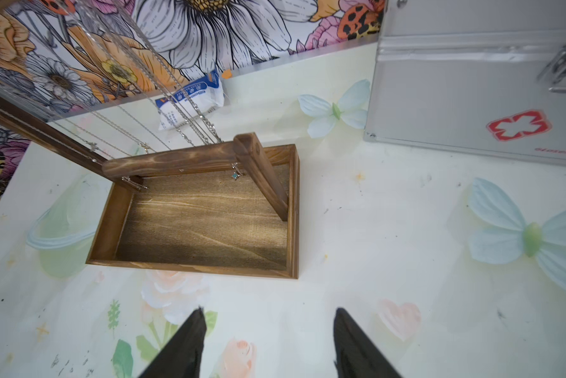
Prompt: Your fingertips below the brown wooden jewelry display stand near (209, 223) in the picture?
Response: yes

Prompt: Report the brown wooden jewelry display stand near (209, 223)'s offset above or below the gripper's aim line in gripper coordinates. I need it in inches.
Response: 3.3 down

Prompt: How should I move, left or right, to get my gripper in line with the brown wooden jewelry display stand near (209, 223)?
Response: left

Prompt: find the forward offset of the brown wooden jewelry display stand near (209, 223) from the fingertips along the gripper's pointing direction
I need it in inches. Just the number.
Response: 7.8

